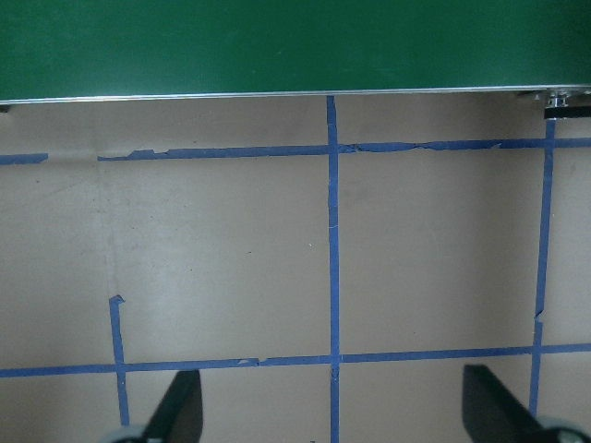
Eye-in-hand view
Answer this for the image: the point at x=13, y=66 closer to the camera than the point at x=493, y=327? yes
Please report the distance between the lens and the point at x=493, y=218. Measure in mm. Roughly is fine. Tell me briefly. 481 mm.
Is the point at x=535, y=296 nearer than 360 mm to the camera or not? no
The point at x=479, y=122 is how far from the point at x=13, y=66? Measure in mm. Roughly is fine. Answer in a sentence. My estimate is 458 mm.
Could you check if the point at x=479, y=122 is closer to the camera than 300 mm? no
